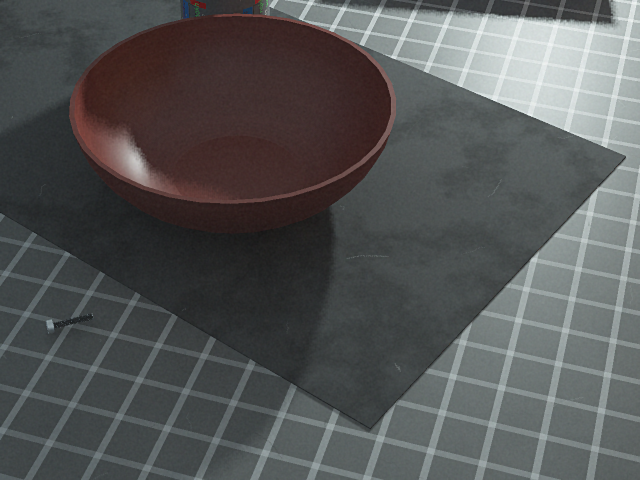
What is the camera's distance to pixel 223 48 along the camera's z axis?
0.807 meters

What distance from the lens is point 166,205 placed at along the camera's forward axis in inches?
26.33

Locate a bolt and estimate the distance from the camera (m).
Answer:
(67, 322), 0.668 m

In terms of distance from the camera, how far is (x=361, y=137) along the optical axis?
0.760 m

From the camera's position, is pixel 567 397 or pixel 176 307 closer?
pixel 567 397

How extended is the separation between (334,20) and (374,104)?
0.570 ft

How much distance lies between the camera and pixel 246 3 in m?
0.828

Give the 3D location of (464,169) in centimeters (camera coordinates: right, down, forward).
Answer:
(9.1, -4.5, 78.0)

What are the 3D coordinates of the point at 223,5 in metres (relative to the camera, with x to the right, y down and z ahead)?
(-0.064, -0.156, 0.823)

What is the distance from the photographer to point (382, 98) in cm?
75.1

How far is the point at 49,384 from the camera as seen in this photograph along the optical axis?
2.102 feet

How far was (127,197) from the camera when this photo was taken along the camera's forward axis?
2.250 ft

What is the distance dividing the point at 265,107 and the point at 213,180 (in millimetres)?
74

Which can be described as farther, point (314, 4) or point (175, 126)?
point (314, 4)

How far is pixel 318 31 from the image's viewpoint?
2.590 feet

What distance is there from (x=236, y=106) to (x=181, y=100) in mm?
36

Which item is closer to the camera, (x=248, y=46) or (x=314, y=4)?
(x=248, y=46)

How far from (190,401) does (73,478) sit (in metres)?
0.072
